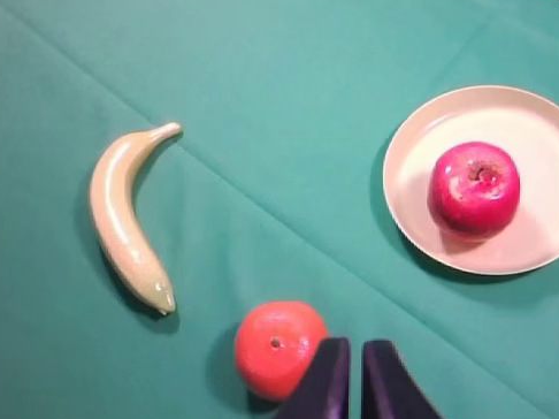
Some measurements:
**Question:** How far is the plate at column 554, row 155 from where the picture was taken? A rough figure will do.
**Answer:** ~52 cm

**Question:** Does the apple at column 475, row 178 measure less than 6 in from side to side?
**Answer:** Yep

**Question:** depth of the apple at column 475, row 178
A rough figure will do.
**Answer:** ~46 cm

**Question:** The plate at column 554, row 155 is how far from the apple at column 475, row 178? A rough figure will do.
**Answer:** ~9 cm

